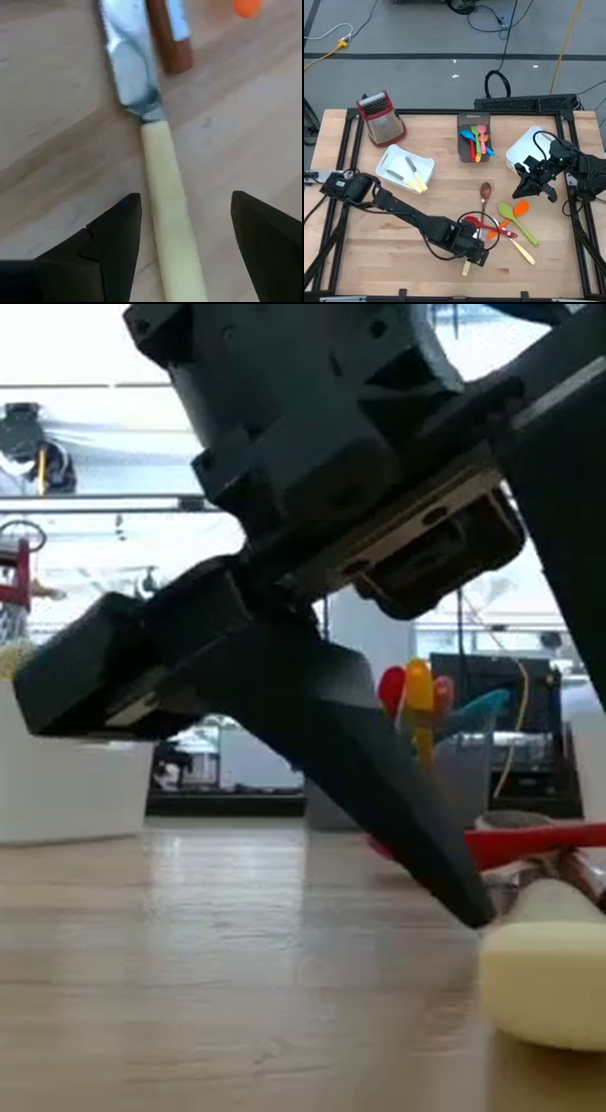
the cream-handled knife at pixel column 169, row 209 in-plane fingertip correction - 0.006 meters left, 0.005 meters down
